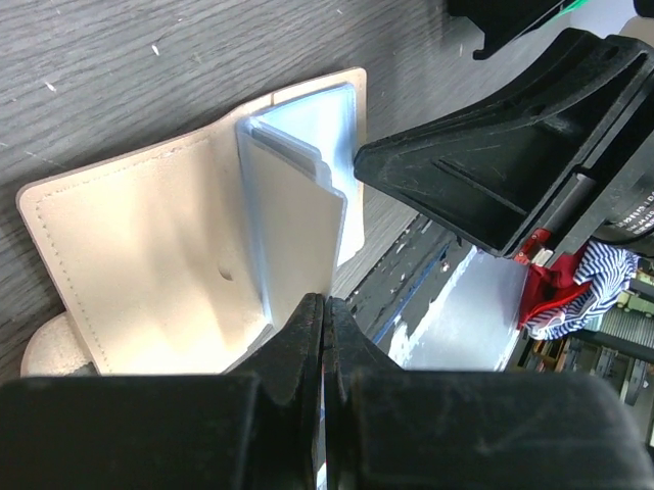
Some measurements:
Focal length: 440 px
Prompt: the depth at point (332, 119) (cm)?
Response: 20.4 cm.

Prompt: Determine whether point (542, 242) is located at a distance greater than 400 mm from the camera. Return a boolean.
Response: False

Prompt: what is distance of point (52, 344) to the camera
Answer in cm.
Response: 13.3 cm.

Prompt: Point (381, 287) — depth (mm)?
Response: 319 mm.

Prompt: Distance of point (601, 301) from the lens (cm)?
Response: 78.4 cm.

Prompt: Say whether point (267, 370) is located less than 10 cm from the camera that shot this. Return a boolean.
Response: True

